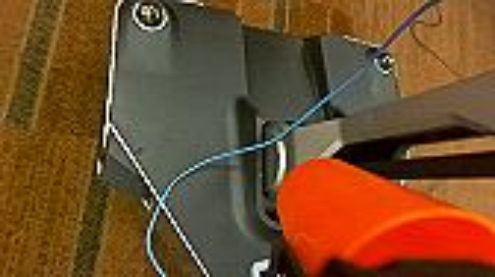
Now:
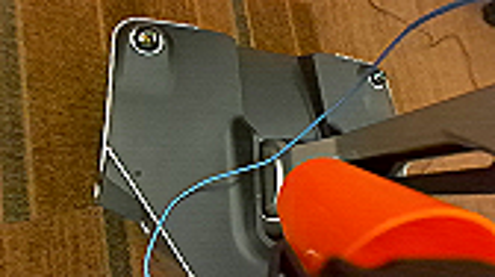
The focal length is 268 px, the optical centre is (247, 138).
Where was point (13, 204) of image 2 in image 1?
[17, 111]
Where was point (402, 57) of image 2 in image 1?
hidden
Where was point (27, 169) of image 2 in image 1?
[40, 84]
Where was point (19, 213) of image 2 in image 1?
[20, 121]
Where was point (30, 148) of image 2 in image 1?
[49, 68]
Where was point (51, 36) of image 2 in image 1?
out of view
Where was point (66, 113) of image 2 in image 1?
[91, 45]
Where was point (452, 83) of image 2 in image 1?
hidden
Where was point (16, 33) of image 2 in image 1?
out of view
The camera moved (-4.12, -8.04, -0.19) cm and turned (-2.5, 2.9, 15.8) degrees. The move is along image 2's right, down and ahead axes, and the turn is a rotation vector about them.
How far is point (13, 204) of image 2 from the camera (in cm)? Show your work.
Match in image 1: (17, 111)
Lens distortion: small
Corrected for the turn = (17, 111) rotated by (2.5, -2.9, -15.8) degrees = (-8, 166)
Parallax in y = 166 − 204 = -38 px
Pixels from centre = 166 − 138 = 28 px
Depth = (focal length × move down − pixels from centre × move ahead) ÷ parallax = (268 × (-8.04) − 28 × (-0.19)) ÷ (-38) = (-2154.72 − (-5.32)) ÷ (-38) = -2149.4 ÷ (-38) = 56.6 cm
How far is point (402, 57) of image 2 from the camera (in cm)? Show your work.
Match in image 1: hidden, so can't triangulate
Depth ≈ 116.3 cm
